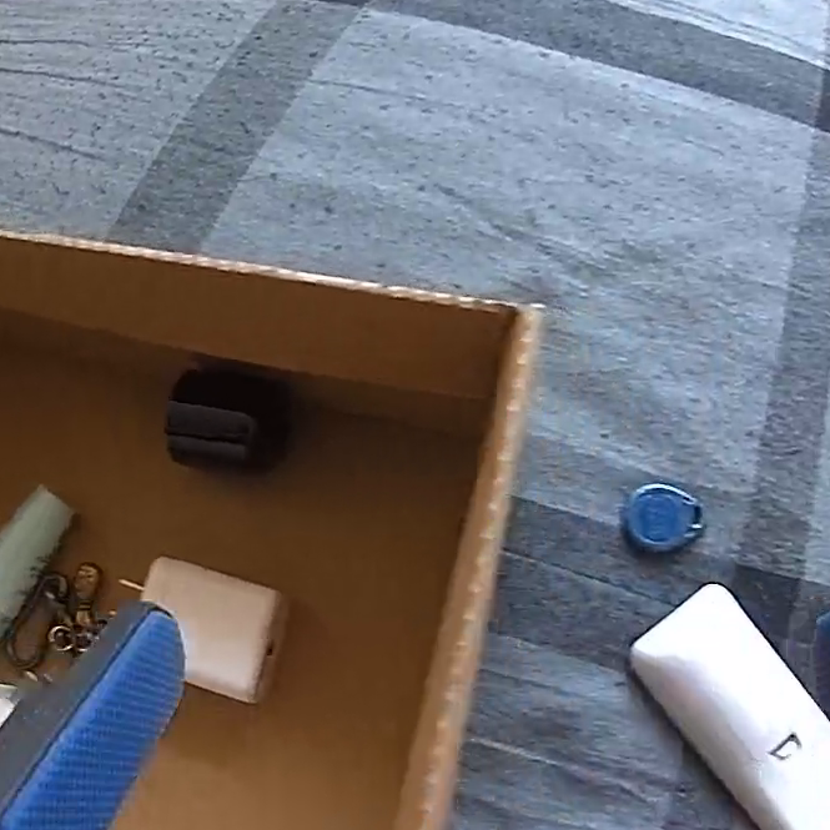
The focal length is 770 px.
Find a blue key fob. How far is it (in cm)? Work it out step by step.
Pixel: (662, 521)
Edge pixels: (620, 519), (703, 519)
Size in pixels = 703 − 620 = 83 px
Actual size ≈ 3.4 cm
Depth = focal length × actual size / size in pixels = 770 × 3.4 / 83 = 31.5 cm
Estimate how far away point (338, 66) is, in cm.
38.9
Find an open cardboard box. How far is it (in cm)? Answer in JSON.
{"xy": [493, 521], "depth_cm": 17.9}
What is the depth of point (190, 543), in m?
0.284
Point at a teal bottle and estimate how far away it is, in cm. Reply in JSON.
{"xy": [6, 583], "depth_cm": 25.3}
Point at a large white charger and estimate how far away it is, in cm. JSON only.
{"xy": [225, 633], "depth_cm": 24.6}
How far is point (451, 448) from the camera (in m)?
0.302
